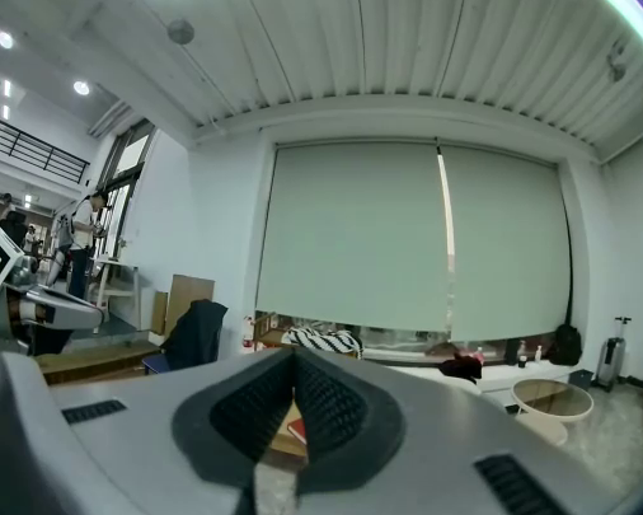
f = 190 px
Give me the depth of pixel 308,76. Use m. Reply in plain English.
Pixel 308,76 is at a depth of 1.361 m.
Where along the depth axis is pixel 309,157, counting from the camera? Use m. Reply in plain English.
In this image, the depth of pixel 309,157 is roughly 1.864 m.
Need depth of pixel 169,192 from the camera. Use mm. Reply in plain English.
From the lens, pixel 169,192 is about 1937 mm away.
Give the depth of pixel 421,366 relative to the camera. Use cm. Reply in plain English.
In this image, the depth of pixel 421,366 is roughly 153.0 cm.
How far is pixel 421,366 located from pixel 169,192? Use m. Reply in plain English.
Straight-line distance, pixel 421,366 to pixel 169,192: 3.428 m.
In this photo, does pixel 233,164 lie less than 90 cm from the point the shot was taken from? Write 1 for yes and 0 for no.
0
